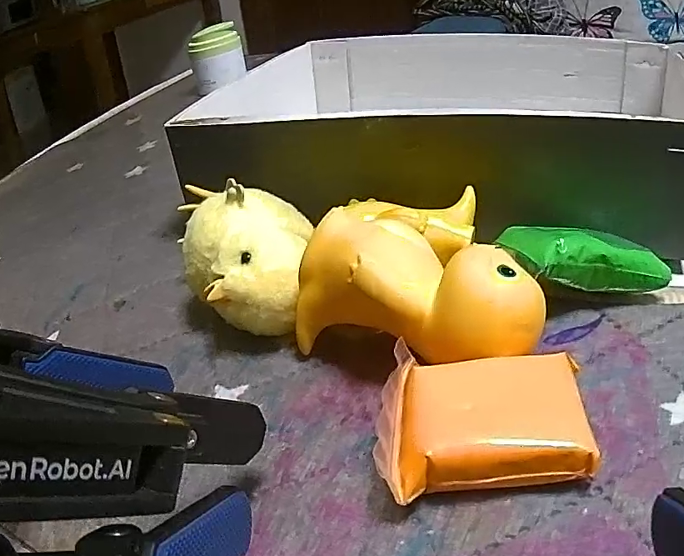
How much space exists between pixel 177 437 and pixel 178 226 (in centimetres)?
28.9

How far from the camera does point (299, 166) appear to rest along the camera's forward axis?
12.24 inches

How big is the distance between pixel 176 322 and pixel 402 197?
12.5 cm

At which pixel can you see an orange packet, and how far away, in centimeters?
(493, 429), 17.5 centimeters

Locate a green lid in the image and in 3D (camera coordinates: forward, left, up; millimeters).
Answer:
[217,36], at (660, 149, 274)

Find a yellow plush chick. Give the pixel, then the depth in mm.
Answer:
(247, 267), 247 mm

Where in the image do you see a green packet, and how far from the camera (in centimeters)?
(585, 258), 23.1 centimeters

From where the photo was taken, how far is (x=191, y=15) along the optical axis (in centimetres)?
251.1

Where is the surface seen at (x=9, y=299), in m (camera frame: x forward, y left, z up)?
(0.357, 0.215, -0.008)

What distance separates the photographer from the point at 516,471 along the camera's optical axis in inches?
6.73

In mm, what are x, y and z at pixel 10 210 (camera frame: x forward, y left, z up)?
(507, 306, 67)

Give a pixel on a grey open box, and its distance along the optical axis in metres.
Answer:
(435, 175), 0.285 metres

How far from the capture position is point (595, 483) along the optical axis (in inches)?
6.84

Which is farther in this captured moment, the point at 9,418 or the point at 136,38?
the point at 136,38

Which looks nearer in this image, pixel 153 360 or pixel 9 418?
pixel 9 418

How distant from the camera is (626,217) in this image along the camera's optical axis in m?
0.261

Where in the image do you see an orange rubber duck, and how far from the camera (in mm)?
(418, 283), 213 mm

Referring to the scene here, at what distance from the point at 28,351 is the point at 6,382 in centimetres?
8.4

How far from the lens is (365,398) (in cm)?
22.7

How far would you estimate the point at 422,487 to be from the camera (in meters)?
0.173

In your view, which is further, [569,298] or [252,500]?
[569,298]

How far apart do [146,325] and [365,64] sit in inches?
10.73

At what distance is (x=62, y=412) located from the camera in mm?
96
